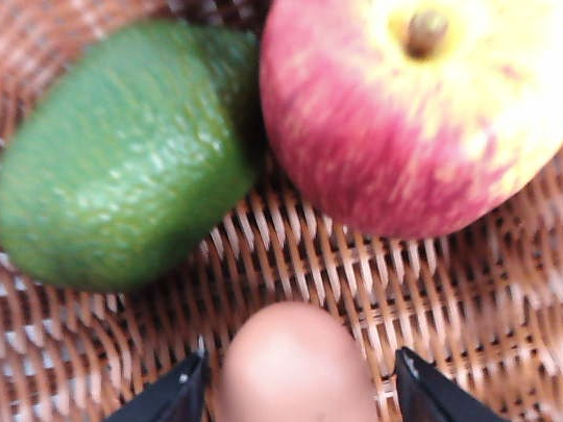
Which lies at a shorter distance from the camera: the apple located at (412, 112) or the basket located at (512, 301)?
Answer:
I'd say the apple.
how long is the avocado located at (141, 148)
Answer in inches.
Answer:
Approximately 3.3 inches.
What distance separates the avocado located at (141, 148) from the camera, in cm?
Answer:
Close to 10.6 centimetres.
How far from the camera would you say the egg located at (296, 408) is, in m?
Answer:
About 0.117 metres from the camera.
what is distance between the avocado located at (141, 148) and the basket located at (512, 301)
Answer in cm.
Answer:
Best guess: 11.7 centimetres.
